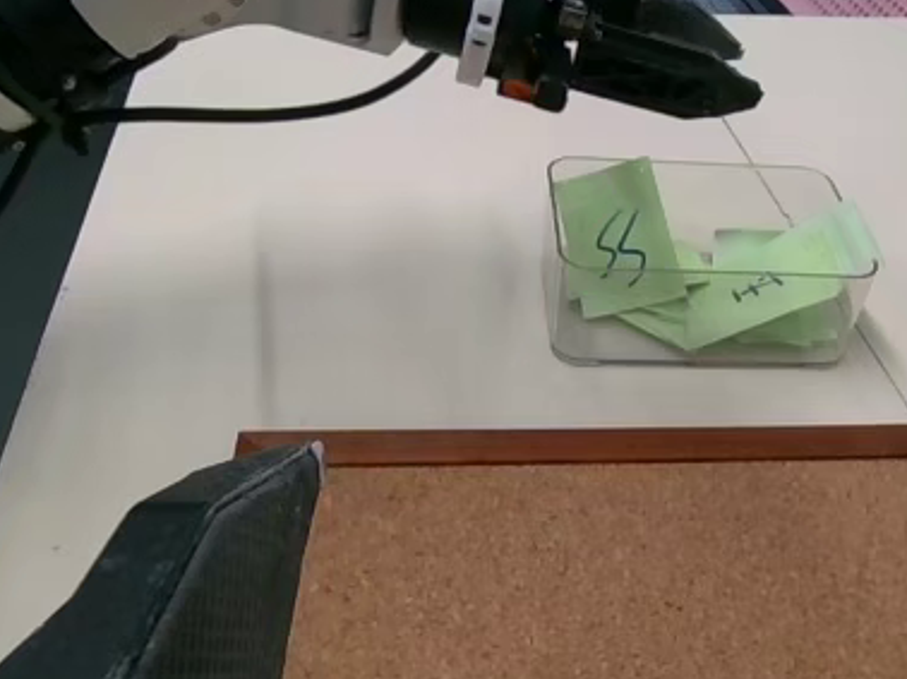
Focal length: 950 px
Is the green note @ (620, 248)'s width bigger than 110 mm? No
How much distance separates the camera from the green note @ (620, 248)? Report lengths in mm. 452 mm, roughly.
